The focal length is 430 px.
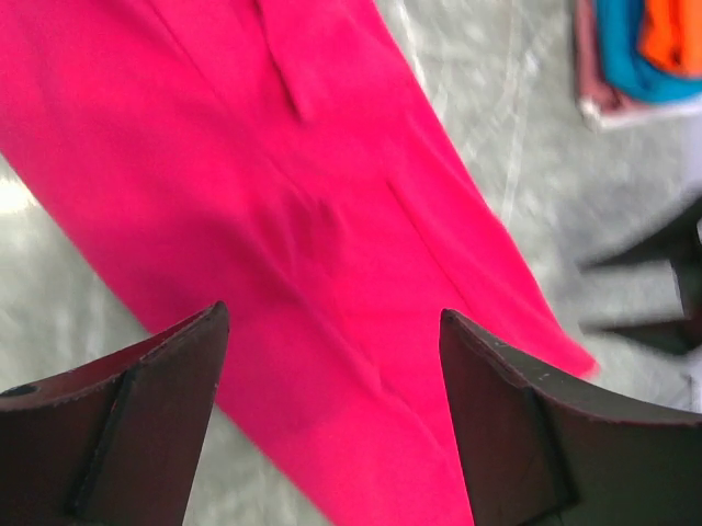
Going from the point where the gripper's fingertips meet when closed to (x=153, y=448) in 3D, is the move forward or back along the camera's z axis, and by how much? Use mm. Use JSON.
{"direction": "back", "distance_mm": 54}

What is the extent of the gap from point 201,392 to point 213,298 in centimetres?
9.6

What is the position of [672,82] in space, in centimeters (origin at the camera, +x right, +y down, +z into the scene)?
(30.0, -17.0, 39.3)

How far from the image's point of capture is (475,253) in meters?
0.340

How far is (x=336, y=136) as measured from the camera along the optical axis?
24.8 cm

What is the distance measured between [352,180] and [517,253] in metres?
0.181

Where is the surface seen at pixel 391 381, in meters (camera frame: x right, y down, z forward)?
(0.029, 0.080, 0.297)

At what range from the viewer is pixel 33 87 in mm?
167

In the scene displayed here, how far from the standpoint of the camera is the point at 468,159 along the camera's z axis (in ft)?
1.116

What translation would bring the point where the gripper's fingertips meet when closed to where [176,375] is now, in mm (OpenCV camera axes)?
(-37, 10, -43)

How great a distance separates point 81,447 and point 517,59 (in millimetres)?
410

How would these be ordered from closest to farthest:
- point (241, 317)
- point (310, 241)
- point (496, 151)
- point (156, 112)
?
1. point (156, 112)
2. point (241, 317)
3. point (310, 241)
4. point (496, 151)

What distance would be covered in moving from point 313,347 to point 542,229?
269 mm

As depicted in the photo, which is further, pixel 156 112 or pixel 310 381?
pixel 310 381

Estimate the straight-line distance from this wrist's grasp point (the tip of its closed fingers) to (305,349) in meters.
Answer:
0.104

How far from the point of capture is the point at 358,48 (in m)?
0.241

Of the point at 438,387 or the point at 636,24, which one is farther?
the point at 636,24

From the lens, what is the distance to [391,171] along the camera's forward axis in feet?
0.919

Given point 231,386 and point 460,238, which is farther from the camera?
point 460,238

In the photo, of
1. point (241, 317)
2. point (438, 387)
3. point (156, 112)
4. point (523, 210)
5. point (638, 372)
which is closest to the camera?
point (156, 112)

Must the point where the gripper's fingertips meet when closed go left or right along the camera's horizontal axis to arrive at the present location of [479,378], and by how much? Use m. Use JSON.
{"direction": "right", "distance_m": 0.038}

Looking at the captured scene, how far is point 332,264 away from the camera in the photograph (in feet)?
0.859

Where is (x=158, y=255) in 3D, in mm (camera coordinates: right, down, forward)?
(-89, -5, 200)

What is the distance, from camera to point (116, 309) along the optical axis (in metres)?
0.205

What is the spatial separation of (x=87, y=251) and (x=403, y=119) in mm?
199

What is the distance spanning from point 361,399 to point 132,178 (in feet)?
0.607

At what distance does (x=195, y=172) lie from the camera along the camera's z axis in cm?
20.4
